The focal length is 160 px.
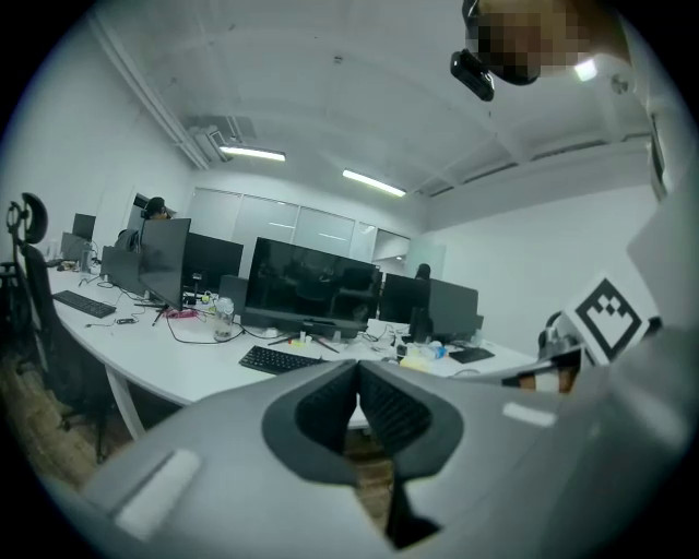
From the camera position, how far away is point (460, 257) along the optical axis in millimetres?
2749

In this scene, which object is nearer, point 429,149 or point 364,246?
point 429,149

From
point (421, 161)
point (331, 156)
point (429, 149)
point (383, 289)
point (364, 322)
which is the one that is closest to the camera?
point (364, 322)

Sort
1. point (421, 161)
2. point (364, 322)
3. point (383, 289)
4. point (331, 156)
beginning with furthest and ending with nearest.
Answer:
point (331, 156) > point (421, 161) > point (383, 289) > point (364, 322)

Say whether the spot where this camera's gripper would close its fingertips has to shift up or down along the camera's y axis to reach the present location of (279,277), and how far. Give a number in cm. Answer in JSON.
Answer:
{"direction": "up", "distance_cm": 5.9}

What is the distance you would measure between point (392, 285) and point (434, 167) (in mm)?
2955

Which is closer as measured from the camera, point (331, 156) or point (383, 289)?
point (383, 289)

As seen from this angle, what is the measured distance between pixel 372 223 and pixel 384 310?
274.2 cm

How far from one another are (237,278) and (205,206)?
129.73 inches

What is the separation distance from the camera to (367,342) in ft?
3.198

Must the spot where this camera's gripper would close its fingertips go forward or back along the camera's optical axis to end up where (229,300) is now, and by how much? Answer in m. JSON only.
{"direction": "forward", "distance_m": 0.486}

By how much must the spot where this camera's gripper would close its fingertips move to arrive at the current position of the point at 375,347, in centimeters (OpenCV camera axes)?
(11.7, 34.3, 79.3)

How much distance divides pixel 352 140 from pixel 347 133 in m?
0.187

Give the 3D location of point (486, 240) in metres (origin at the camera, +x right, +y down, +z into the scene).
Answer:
(2.214, -0.641, 2.268)

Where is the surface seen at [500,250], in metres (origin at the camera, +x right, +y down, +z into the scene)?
(2.255, -0.439, 2.007)

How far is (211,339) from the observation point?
1.786ft

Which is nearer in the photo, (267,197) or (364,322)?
(364,322)

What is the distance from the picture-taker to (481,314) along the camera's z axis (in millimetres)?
2135

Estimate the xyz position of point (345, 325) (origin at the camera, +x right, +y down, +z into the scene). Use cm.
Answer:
(-4.0, 24.2, 83.1)

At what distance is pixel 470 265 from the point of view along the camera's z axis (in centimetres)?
251.5

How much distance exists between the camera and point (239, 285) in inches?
30.60

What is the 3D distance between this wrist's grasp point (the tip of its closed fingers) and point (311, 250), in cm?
70.0

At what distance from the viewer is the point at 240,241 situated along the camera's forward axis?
2.805 metres

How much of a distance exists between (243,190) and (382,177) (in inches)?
118.46

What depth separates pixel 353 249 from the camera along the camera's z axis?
346.5 cm

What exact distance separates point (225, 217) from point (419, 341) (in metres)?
3.788

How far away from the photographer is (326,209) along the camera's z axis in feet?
10.546
